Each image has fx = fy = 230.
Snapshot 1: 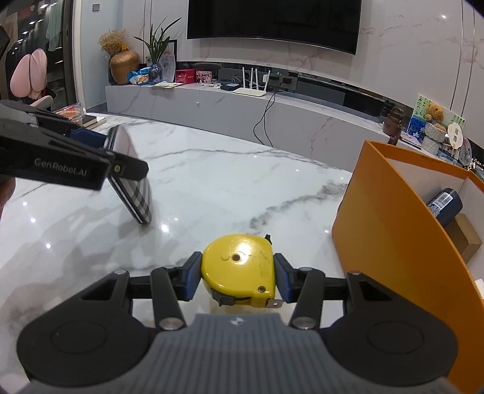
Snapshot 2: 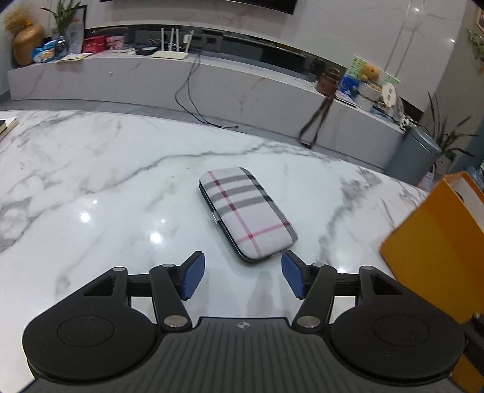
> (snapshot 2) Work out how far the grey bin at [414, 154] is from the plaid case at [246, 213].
about 130.6 cm
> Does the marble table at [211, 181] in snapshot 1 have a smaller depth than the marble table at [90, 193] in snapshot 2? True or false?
false
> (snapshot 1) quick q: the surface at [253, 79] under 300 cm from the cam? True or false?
true
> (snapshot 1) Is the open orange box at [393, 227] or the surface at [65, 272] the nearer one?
the open orange box at [393, 227]
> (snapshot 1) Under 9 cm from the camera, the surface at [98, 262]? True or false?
false
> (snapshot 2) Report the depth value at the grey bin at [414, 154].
about 100.1 cm
